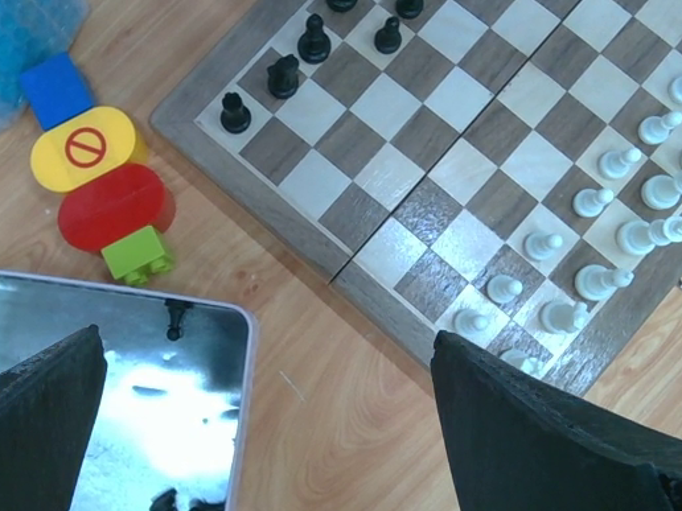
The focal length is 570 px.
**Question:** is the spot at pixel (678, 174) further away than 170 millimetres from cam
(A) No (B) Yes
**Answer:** (B) Yes

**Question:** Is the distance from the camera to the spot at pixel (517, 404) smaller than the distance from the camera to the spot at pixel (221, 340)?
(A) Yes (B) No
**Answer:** (A) Yes

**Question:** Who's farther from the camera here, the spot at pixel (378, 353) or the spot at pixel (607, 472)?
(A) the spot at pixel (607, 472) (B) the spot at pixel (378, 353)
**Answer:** (B) the spot at pixel (378, 353)

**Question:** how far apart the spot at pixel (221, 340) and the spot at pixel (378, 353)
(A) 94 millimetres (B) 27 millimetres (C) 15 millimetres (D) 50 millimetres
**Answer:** (A) 94 millimetres

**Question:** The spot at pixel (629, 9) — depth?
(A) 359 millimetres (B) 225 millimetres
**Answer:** (A) 359 millimetres

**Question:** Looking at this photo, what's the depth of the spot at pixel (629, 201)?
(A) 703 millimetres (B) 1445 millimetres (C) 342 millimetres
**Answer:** (C) 342 millimetres

